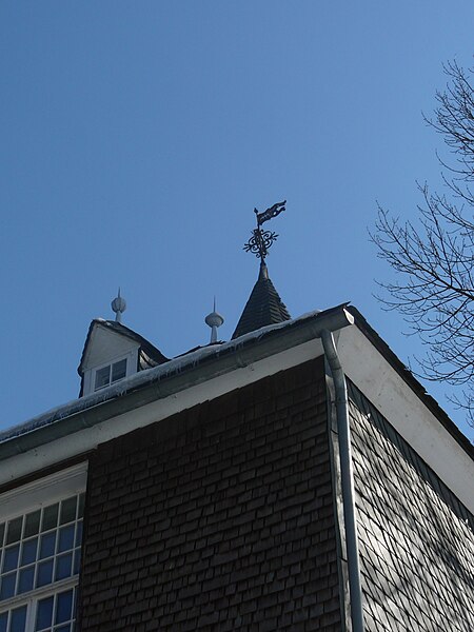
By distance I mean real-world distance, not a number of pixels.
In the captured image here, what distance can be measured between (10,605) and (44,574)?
422 mm

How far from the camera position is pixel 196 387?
1034cm

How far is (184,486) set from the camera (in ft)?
32.7

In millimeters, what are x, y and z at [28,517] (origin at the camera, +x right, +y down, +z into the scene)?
(-1977, 1917, 10969)

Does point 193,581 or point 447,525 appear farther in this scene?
point 447,525

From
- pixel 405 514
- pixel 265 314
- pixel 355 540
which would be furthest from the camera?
pixel 265 314

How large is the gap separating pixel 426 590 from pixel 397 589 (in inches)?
29.2

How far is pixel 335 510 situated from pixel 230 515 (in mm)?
1000

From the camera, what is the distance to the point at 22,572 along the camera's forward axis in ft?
34.5

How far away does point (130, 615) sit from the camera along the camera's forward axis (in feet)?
30.8

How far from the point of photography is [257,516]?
935 cm

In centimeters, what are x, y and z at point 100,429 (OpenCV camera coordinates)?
(-126, 105, 1067)

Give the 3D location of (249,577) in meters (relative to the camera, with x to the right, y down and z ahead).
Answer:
(0.09, 2.04, 8.99)

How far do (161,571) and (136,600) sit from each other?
0.31 m

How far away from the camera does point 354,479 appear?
31.0 feet

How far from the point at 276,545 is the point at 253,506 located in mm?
487

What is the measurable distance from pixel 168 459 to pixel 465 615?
3121mm

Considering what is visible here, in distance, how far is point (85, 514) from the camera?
34.0ft

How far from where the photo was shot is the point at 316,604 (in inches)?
337

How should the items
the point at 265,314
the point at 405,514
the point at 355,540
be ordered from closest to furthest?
the point at 355,540 < the point at 405,514 < the point at 265,314

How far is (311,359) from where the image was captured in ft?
33.0

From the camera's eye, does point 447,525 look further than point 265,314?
No

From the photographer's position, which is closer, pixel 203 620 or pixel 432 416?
pixel 203 620
